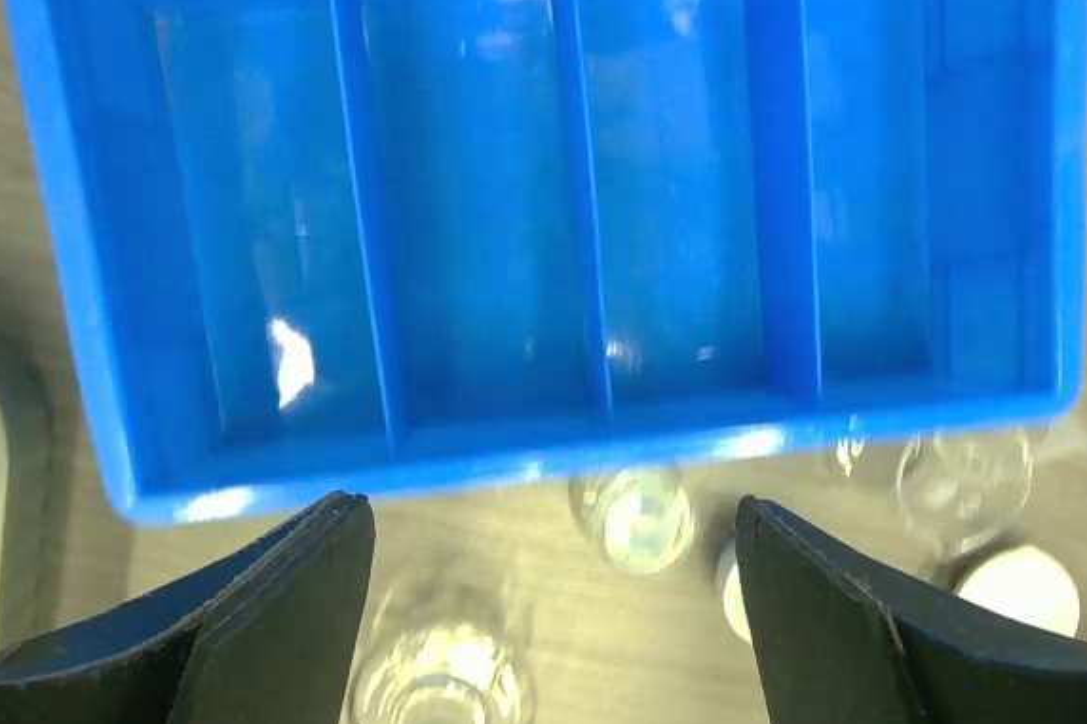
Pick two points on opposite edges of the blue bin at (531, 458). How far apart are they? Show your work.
Physical size ≈ 34.8 cm
Edges: (54, 242), (1086, 242)
Size in pixels = 1086 - 54 = 1032 px
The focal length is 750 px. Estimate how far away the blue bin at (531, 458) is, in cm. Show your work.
Depth = focal length × physical size / size in pixels = 750 × 34.8 / 1032 = 25.3 cm
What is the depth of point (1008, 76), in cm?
27.6
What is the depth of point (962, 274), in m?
0.32
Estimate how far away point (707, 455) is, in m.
0.26
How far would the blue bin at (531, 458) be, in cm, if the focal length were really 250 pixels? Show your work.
Depth = focal length × physical size / size in pixels = 250 × 34.8 / 1032 = 8.4 cm
